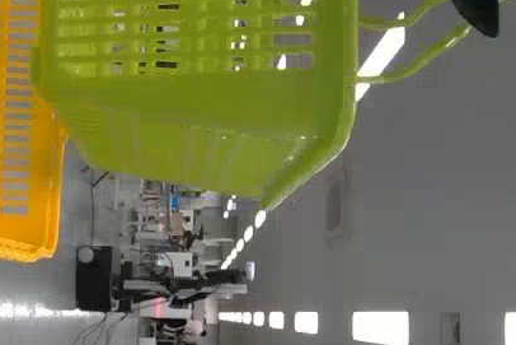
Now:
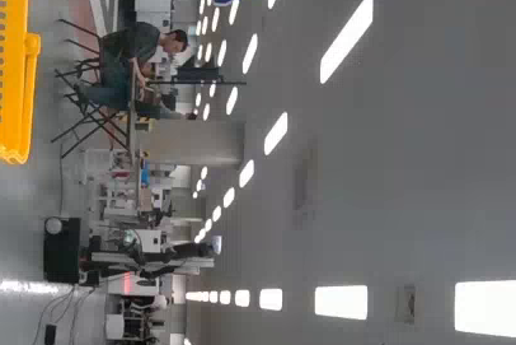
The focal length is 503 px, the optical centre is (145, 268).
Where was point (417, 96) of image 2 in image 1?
[455, 116]
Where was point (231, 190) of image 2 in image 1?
[263, 211]
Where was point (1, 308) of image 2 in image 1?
[34, 340]
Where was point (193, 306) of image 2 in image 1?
[226, 327]
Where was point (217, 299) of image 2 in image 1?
[251, 321]
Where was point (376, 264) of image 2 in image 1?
[417, 289]
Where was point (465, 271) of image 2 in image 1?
[515, 300]
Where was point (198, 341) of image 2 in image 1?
out of view
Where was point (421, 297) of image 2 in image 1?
[467, 325]
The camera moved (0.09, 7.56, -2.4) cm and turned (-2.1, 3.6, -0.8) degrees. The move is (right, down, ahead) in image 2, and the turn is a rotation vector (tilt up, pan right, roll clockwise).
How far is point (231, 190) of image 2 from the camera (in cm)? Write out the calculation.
Match in image 1: (263, 211)
Lens distortion: small
With the camera's turn undone = (263, 211) rotated by (2.1, -3.6, 0.8) degrees = (231, 195)
Disparity in y = 195 - 190 = 5 px, too small to triangulate
Estimated depth ≈ 861.4 cm
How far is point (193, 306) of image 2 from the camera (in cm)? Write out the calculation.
Match in image 1: (226, 327)
Lens distortion: small
With the camera's turn undone = (226, 327) rotated by (2.1, -3.6, 0.8) degrees = (193, 309)
Disparity in y = 309 - 306 = 3 px, too small to triangulate
Estimated depth ≈ 916.7 cm
